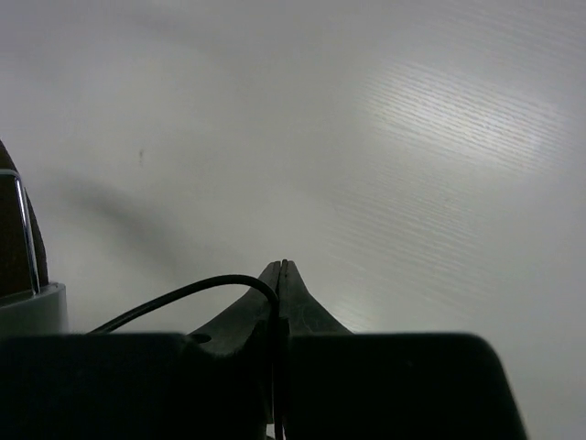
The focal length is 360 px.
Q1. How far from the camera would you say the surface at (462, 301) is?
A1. About 28 cm.

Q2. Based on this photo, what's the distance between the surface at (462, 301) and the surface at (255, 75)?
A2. Looks like 24 cm.

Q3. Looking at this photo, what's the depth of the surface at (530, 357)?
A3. The camera is 28 cm from the surface at (530, 357).

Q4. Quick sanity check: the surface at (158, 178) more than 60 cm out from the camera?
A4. No.

